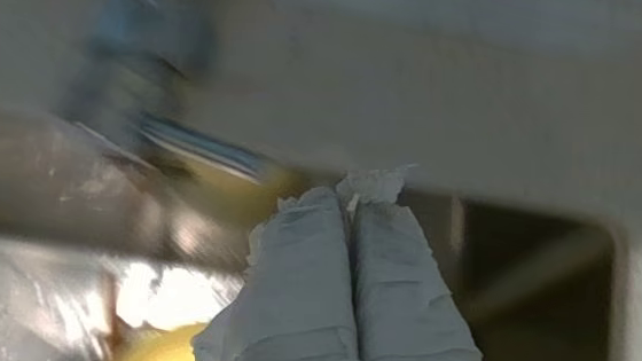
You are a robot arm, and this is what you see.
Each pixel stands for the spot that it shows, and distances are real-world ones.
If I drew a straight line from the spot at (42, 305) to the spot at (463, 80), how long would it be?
My estimate is 35.2cm.
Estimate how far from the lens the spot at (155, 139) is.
Looks like 31.0cm.
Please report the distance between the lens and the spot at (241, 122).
Approximately 38.9cm.
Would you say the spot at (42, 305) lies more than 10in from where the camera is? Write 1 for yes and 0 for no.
1
